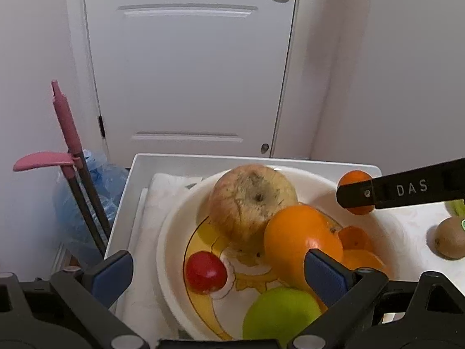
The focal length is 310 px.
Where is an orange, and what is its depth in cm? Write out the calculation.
Location: (299, 229)
Edges: (274, 271), (328, 218)
Size in pixels = √((328 − 274)² + (271 − 218)²) = 76 px
Physical size ≈ 4.9 cm
Distance = focal length × physical size ÷ size in pixels = 310 × 4.9 ÷ 76 = 20.0 cm
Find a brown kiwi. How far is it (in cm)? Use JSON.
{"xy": [455, 240], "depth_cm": 25.3}
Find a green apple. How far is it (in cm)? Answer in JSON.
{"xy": [281, 313], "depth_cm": 17.1}
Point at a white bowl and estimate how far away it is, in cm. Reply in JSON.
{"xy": [393, 247], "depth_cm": 23.6}
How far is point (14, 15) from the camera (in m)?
0.608
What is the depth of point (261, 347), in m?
0.060
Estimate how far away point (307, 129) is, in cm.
132.4
